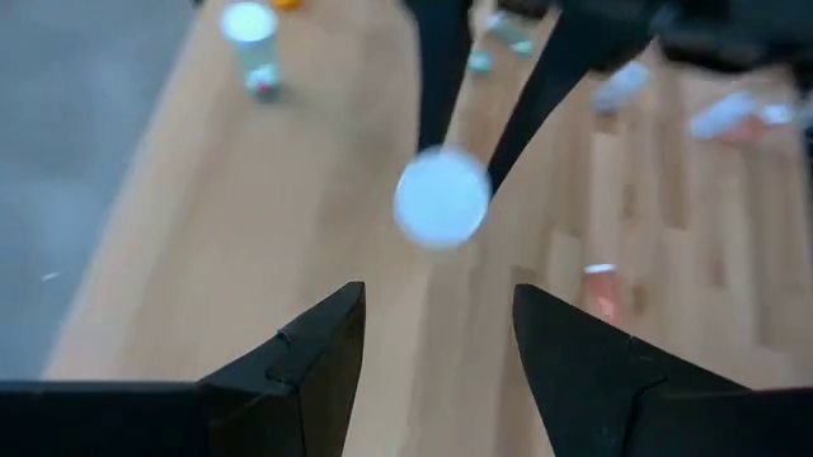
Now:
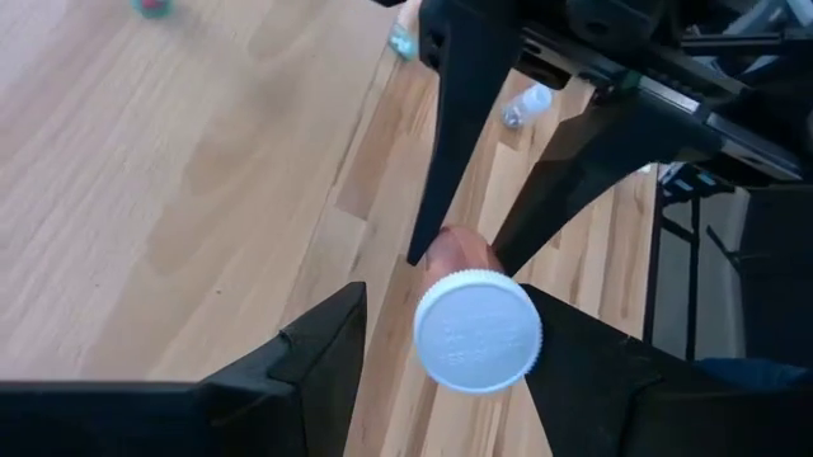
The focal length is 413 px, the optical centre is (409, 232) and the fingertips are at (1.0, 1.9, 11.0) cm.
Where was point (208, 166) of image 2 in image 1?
[331, 216]
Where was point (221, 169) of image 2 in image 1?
[342, 216]
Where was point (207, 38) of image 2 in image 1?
[313, 106]
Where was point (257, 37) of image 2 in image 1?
[353, 94]
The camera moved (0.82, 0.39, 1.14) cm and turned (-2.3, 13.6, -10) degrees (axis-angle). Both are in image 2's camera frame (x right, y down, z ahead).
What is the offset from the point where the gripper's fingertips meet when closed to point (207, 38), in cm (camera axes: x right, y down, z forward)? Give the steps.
In image 1: (313, 106)
Lens distortion: small, but the parallax is too slight for a reliable depth
Estimated depth ≈ 24.5 cm
Right of the camera = (x - centre x) * depth / focal length = (207 - 409) * 24.5 / 413 = -12.0 cm
Down from the camera = (y - centre y) * depth / focal length = (38 - 232) * 24.5 / 413 = -11.5 cm
From the fingertips = (right, down, depth) - fingertips = (-12.0, -11.5, 24.5) - (1.0, 1.9, 11.0) = (-13.0, -13.4, 13.5) cm
Between the fingers? no
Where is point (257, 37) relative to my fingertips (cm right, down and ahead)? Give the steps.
In image 1: (353, 94)
Lens distortion: small
Without the rotation = (353, 94) rotated by (2.3, -13.6, 10) degrees = (276, 50)
Shift in x = 276 - 257 = 19 px
Pixels from centre = 276 - 409 = -133 px
Depth = (focal length * move right - pixels from centre * move ahead) / shift = (413 * 0.82 - (-133) * 1.14) / 19 = (338.66 - (-151.62)) / 19 = 490.28 / 19 = 25.8 cm
Right of the camera ≈ -9.6 cm
Down from the camera ≈ -12.3 cm
From the fingertips = (right, down, depth) - fingertips = (-9.6, -12.3, 25.8) - (1.0, 1.9, 11.0) = (-10.6, -14.2, 14.8) cm
Between the fingers? no
